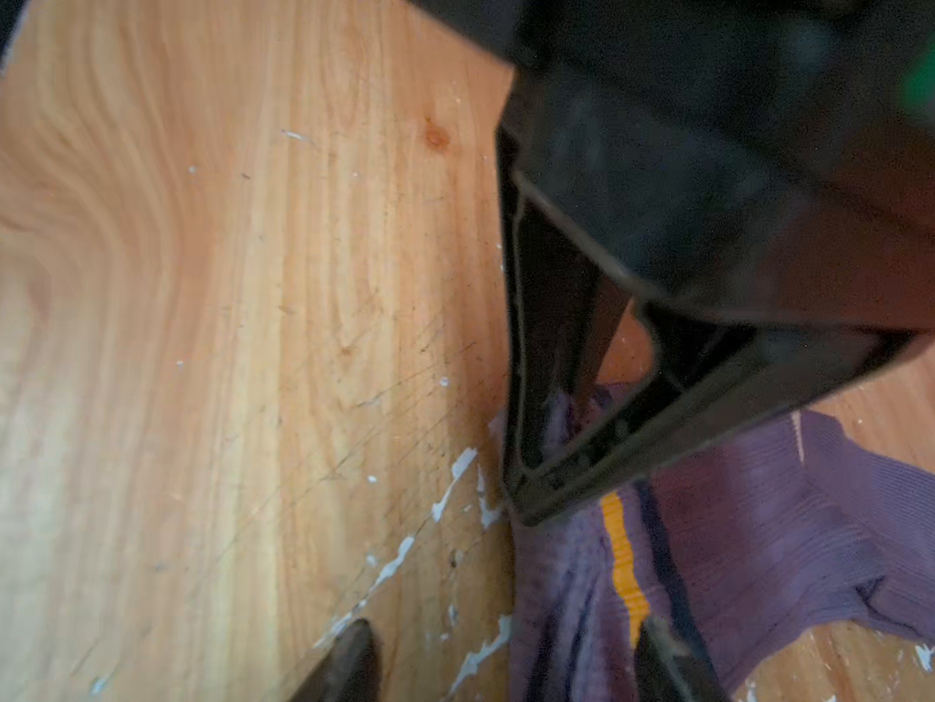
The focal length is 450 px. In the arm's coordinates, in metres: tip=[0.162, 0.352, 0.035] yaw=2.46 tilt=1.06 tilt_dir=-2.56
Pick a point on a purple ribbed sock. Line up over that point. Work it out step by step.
Purple ribbed sock: at (786, 532)
Where the gripper would land: (463, 641)
Error right in the picture ≈ 0.132 m
Error up in the picture ≈ 0.035 m
Picture right, in the arm's axes = (cos(yaw), sin(yaw)) = (cos(2.46), sin(2.46)) = (-0.777, 0.630)
Picture up, in the arm's axes = (-sin(yaw), cos(yaw)) = (-0.630, -0.777)
Move = error right × picture right + error up × picture up = 0.132 × (-0.777, 0.630) + 0.035 × (-0.630, -0.777) = (-0.125, 0.056) m
Target = tip + move = (0.162, 0.352) + (-0.125, 0.056) = (0.037, 0.408) m
Length of the move = √((-0.125)² + 0.056²) = 0.137 m
Lined up before moving (within 0.02 m)? 0.137 ≥ 0.02, so no
